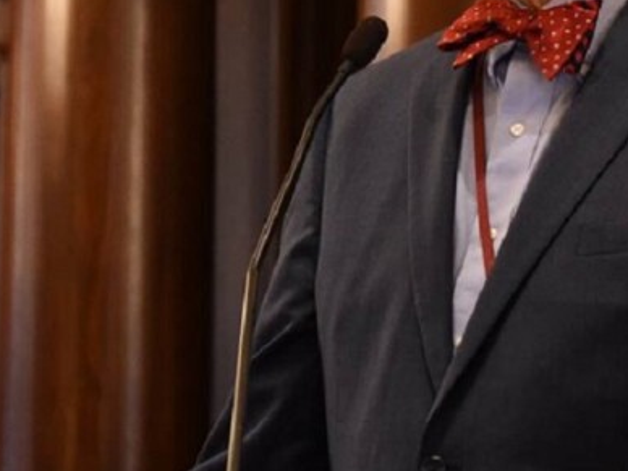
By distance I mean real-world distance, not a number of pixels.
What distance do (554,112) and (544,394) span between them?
0.50 meters

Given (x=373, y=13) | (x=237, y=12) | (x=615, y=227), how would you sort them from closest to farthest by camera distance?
(x=615, y=227) < (x=373, y=13) < (x=237, y=12)

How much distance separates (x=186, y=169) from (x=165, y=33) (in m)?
0.23

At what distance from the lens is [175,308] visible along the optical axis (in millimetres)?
9581

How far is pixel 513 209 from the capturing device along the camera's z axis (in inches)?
241

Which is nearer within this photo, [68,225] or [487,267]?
[487,267]

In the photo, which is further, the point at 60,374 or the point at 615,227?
the point at 60,374

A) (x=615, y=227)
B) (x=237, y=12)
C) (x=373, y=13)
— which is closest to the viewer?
(x=615, y=227)

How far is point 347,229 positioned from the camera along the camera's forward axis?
6.43 metres

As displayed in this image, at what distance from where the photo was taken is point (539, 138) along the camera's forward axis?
6.20 m

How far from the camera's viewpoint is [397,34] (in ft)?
28.4

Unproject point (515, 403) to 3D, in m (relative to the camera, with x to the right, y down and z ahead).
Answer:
(0.20, 0.17, 5.84)

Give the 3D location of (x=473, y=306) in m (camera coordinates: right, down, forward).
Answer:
(0.16, 0.07, 6.03)

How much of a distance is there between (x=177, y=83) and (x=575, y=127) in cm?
374

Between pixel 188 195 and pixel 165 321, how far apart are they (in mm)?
257

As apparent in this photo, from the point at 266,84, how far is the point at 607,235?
4.55m

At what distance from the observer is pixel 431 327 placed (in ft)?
19.7

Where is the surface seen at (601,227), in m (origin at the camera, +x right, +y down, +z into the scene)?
(0.29, -0.01, 5.90)

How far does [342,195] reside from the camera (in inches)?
257

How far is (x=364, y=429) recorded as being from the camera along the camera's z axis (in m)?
6.08

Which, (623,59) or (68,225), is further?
(68,225)

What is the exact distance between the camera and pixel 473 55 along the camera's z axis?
20.7 feet

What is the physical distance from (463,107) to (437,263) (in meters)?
0.34
